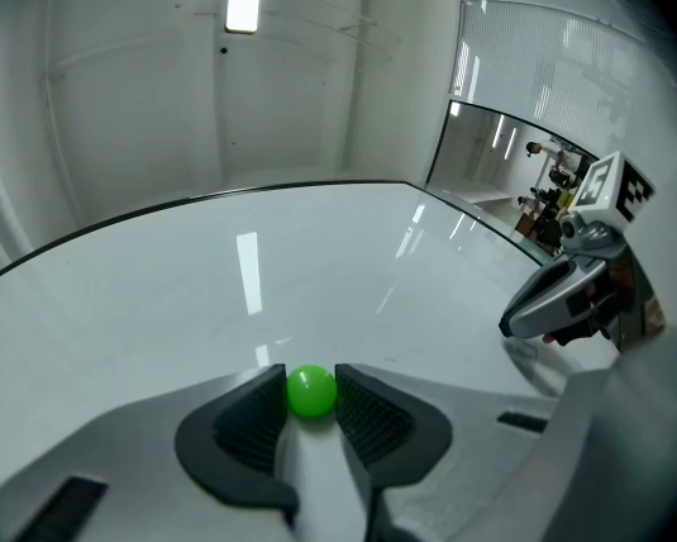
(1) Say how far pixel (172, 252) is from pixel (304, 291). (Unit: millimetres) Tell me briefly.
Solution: Roughly 156 mm.
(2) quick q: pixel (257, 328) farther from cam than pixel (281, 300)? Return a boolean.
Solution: false
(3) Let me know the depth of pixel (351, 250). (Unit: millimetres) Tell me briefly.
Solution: Maybe 226 mm.
